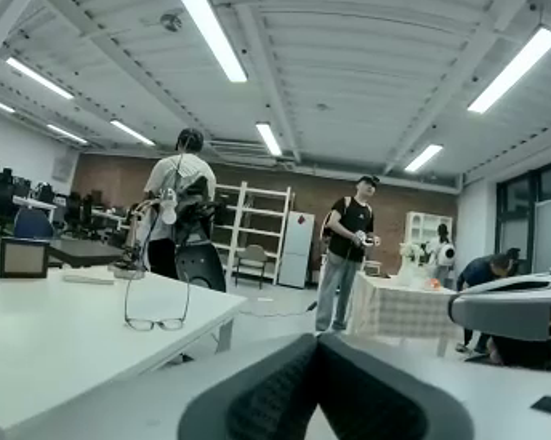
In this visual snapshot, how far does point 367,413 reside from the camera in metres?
0.066

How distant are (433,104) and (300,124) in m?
2.127

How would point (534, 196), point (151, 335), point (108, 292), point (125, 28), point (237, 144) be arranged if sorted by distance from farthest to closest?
point (237, 144) > point (534, 196) > point (125, 28) > point (108, 292) > point (151, 335)

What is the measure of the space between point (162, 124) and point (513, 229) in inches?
280.24

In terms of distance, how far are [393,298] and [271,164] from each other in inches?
163.56

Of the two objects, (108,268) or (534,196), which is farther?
(534,196)

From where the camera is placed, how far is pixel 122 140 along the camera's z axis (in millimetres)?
5226

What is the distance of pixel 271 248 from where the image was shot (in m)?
4.988

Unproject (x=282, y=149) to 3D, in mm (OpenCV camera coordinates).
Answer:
(124, -1398, 4675)

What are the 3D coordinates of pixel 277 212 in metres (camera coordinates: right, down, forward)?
(0.044, -0.165, 4.986)

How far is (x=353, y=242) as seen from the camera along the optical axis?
2.361 m

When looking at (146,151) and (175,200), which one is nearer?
(175,200)

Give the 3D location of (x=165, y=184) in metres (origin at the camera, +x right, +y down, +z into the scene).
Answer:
(-0.671, -0.209, 1.433)

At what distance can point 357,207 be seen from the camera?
2.429m

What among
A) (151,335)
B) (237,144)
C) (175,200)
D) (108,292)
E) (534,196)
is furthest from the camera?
(237,144)

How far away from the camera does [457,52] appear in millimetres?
1561

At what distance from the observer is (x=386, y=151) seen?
163.07 inches

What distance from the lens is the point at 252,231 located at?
16.394ft

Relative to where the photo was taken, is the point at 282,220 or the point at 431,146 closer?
the point at 431,146

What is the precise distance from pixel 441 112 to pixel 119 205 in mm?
6509

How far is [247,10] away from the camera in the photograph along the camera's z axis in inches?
61.92

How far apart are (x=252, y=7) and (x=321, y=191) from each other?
3.740 m

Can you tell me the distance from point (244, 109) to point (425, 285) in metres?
3.586
